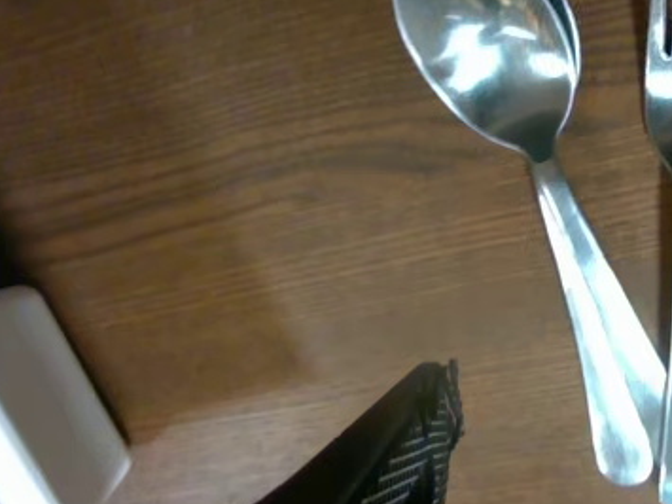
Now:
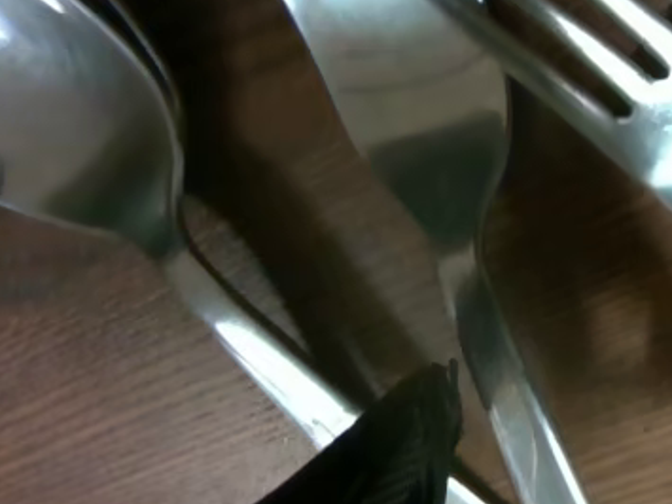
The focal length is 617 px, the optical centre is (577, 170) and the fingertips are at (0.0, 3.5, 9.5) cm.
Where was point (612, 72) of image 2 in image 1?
out of view
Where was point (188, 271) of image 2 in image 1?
[548, 170]
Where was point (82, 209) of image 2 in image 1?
[517, 131]
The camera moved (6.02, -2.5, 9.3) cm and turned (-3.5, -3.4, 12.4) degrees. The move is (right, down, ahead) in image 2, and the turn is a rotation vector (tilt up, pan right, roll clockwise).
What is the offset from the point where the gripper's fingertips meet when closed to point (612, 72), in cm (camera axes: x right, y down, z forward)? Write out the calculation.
Match in image 1: out of view, so can't triangulate
Estimated depth ≈ 8.1 cm
Right of the camera = (x − centre x) × depth ÷ focal length = (612 − 577) × 8.1 ÷ 617 = 0.5 cm
Down from the camera = (y − centre y) × depth ÷ focal length = (72 − 170) × 8.1 ÷ 617 = -1.3 cm
Offset = (right, down, depth) − fingertips = (0.5, -1.3, 8.1) − (0.0, 3.5, 9.5) = (0.5, -4.8, -1.4) cm
Between the fingers? no
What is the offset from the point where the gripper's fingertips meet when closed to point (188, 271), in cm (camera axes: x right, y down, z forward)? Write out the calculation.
Match in image 1: (548, 170)
Lens distortion: small
Corrected for the turn = (548, 170) rotated by (3.5, 3.4, -12.4) degrees = (581, 135)
Shift in x = 581 − 188 = 393 px
Pixels from centre = 581 − 577 = 4 px
Depth = (focal length × move right − pixels from centre × move ahead) ÷ shift = (617 × 6.02 − 4 × 9.3) ÷ 393 = (3714.34 − 37.2) ÷ 393 = 3677.14 ÷ 393 = 9.4 cm
Right of the camera = (x − centre x) × depth ÷ focal length = (188 − 577) × 9.4 ÷ 617 = -5.9 cm
Down from the camera = (y − centre y) × depth ÷ focal length = (271 − 170) × 9.4 ÷ 617 = 1.5 cm
Offset = (right, down, depth) − fingertips = (-5.9, 1.5, 9.4) − (0.0, 3.5, 9.5) = (-5.9, -2.0, -0.1) cm
Between the fingers? no
